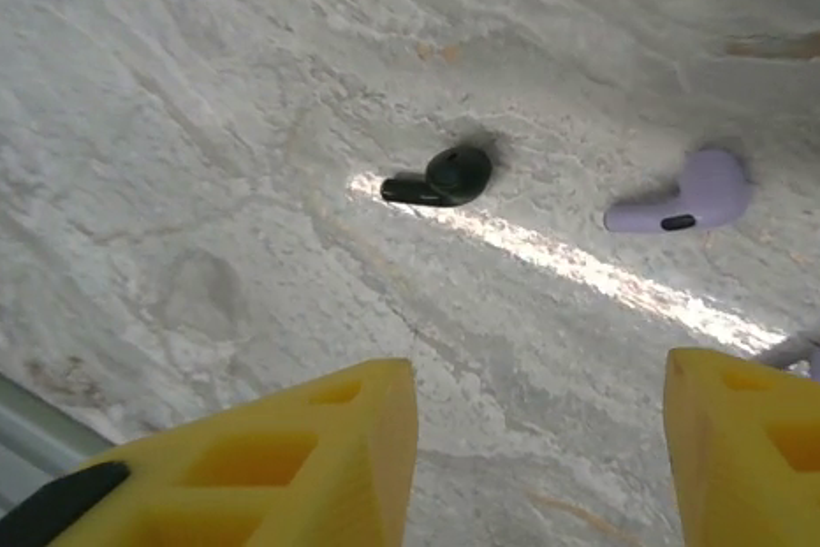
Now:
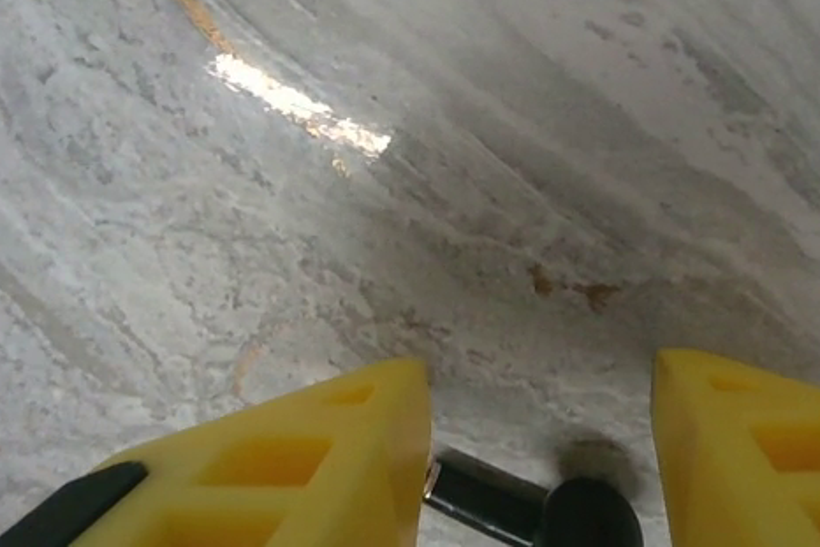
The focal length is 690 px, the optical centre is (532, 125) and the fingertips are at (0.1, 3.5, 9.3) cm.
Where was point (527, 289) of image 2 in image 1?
[416, 59]
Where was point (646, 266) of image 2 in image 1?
[469, 30]
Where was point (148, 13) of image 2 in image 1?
out of view
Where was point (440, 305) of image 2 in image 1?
[377, 79]
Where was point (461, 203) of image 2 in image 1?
[377, 16]
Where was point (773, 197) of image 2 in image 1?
out of view
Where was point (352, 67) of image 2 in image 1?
out of view
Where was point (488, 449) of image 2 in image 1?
[416, 168]
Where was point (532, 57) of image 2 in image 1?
out of view
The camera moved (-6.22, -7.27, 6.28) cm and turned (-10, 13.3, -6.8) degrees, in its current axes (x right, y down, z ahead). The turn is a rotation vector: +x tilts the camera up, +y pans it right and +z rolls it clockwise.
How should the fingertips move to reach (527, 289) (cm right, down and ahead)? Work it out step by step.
Same point in image 1: (416, 59)
Lens distortion: small
Corrected for the turn = (416, 59) rotated by (10, -13.3, 6.8) degrees = (251, -101)
Shift in y = -101 - 289 = -390 px
Pixels from centre = -101 - 125 = -226 px
Depth = (focal length * move down - pixels from centre * move ahead) / shift = (690 * (-7.27) - (-226) * 6.28) / (-390) = (-5016.3 - (-1419.28)) / (-390) = -3597.02 / (-390) = 9.2 cm
Right of the camera = (x - centre x) * depth / focal length = (527 - 532) * 9.2 / 690 = -0.1 cm
Down from the camera = (y - centre y) * depth / focal length = (289 - 125) * 9.2 / 690 = 2.2 cm
Offset = (right, down, depth) - fingertips = (-0.1, 2.2, 9.2) - (0.1, 3.5, 9.3) = (-0.2, -1.3, -0.1) cm
Between the fingers? maybe
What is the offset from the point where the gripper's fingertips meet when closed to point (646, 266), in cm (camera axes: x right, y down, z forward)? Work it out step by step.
Same point in image 1: (469, 30)
Lens distortion: small
Corrected for the turn = (469, 30) rotated by (10, -13.3, 6.8) degrees = (315, -123)
Shift in y = -123 - 266 = -389 px
Pixels from centre = -123 - 125 = -248 px
Depth = (focal length * move down - pixels from centre * move ahead) / shift = (690 * (-7.27) - (-248) * 6.28) / (-389) = (-5016.3 - (-1557.44)) / (-389) = -3458.86 / (-389) = 8.9 cm
Right of the camera = (x - centre x) * depth / focal length = (646 - 532) * 8.9 / 690 = 1.5 cm
Down from the camera = (y - centre y) * depth / focal length = (266 - 125) * 8.9 / 690 = 1.8 cm
Offset = (right, down, depth) - fingertips = (1.5, 1.8, 8.9) - (0.1, 3.5, 9.3) = (1.4, -1.7, -0.4) cm
Between the fingers? maybe
